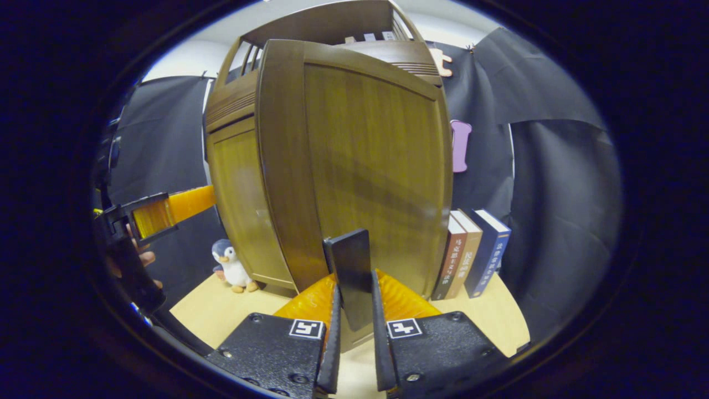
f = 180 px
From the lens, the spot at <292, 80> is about 100 mm away.
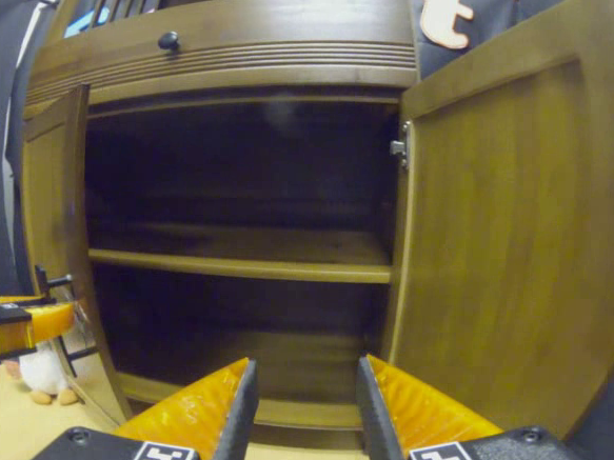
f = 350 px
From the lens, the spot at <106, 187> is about 638 mm away.
